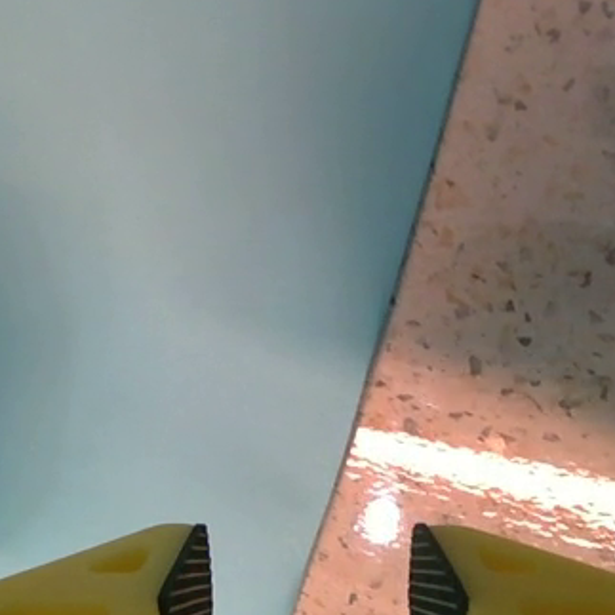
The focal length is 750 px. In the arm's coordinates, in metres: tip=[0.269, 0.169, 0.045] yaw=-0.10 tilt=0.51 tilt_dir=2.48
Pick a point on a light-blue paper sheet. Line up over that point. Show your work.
Light-blue paper sheet: pixel (218, 10)
Going straight down, the gripper lands at: (405, 447)
Gap right in the image: about -0.033 m
Gap up in the image: about 0.073 m
Image right, in the arm's axes = (cos(yaw), sin(yaw)) = (cos(-0.10), sin(-0.10)) = (0.995, -0.100)
Image up, in the arm's axes = (-sin(yaw), cos(yaw)) = (0.100, 0.995)
Move = gap right * image right + gap up * image up = -0.033 * (0.995, -0.100) + 0.073 * (0.100, 0.995) = (-0.026, 0.076) m
Target = tip + move = (0.269, 0.169) + (-0.026, 0.076) = (0.243, 0.245) m
Length of the move = sqrt((-0.026)^2 + 0.076^2) = 0.080 m
Lined up before moving (within 0.02 m)? 0.080 >= 0.02, so no
